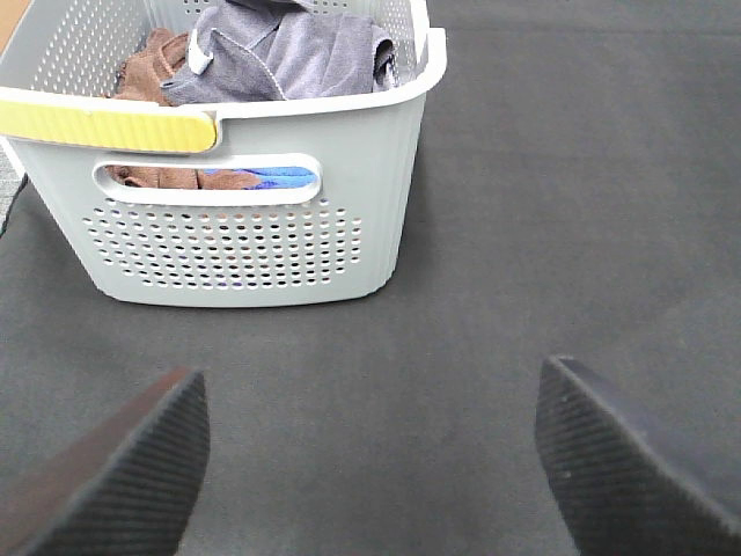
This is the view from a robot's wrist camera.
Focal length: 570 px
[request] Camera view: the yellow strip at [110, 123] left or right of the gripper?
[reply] left
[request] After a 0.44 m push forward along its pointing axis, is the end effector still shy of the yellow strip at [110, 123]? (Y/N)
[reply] N.
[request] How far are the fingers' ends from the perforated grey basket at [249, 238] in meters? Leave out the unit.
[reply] 0.261
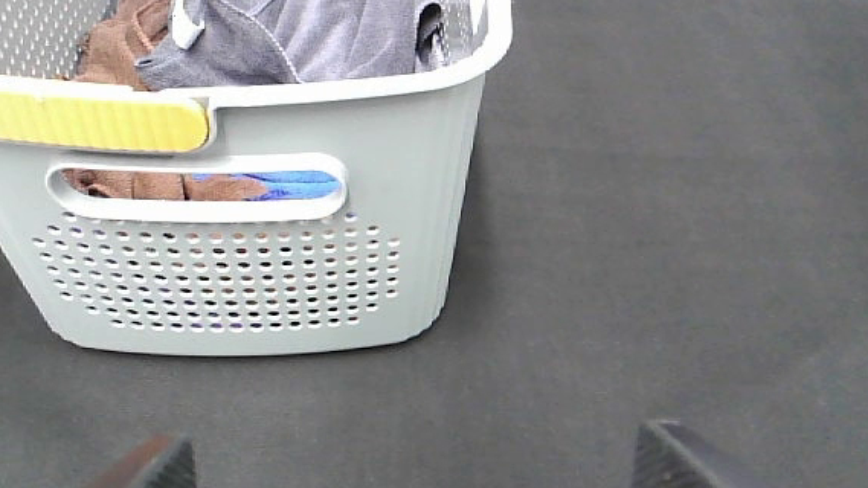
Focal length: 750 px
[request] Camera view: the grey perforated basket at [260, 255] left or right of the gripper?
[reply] left
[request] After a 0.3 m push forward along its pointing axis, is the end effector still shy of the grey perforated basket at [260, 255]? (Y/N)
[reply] N.
